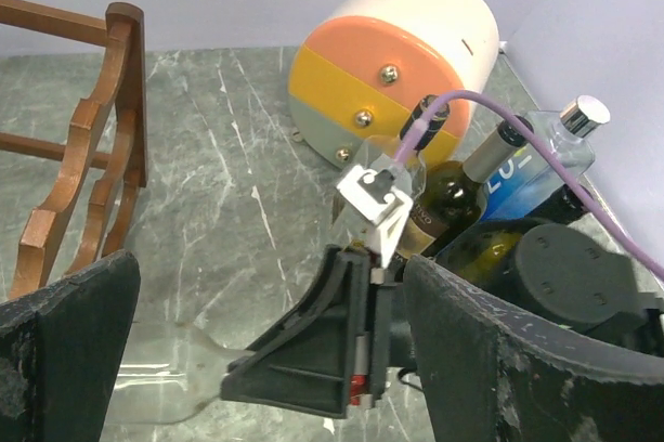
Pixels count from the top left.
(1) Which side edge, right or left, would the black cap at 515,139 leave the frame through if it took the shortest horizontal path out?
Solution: right
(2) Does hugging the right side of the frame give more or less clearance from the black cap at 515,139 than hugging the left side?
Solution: less
